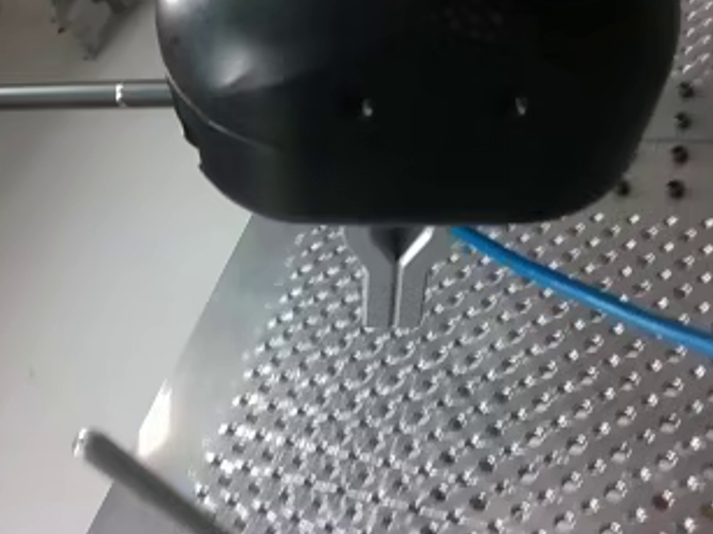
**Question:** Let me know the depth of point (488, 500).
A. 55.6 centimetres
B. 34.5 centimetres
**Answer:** B. 34.5 centimetres

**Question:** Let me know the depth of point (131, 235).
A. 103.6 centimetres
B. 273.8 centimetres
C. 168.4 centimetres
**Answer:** C. 168.4 centimetres

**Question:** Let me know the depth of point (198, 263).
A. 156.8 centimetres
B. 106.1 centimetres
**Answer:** A. 156.8 centimetres

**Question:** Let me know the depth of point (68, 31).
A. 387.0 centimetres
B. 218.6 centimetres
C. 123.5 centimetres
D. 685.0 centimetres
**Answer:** B. 218.6 centimetres

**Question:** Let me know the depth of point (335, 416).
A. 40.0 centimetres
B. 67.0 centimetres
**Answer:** A. 40.0 centimetres

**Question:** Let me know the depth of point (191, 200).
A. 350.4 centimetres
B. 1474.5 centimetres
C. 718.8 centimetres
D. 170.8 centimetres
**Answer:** D. 170.8 centimetres

